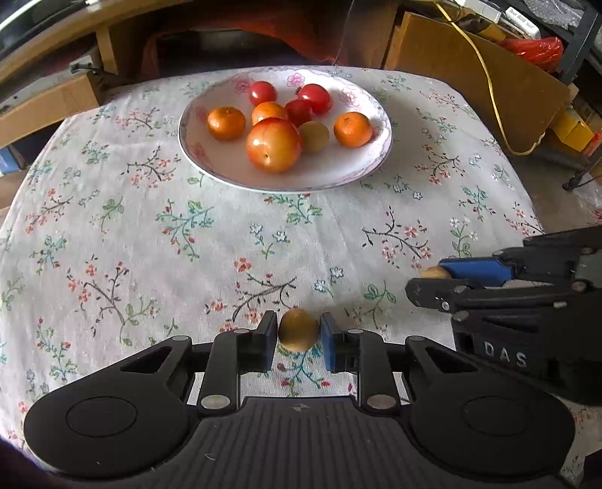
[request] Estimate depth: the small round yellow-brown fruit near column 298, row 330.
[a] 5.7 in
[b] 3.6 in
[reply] [a]
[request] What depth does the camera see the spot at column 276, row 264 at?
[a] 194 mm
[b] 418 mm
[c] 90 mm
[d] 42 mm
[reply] [a]
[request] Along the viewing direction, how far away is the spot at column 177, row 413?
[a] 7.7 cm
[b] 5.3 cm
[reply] [b]
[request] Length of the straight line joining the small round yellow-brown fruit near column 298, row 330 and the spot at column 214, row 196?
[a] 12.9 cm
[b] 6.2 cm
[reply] [a]
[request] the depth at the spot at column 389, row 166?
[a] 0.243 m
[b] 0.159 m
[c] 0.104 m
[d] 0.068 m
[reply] [a]
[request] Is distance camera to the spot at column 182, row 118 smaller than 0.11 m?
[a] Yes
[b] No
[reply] [b]
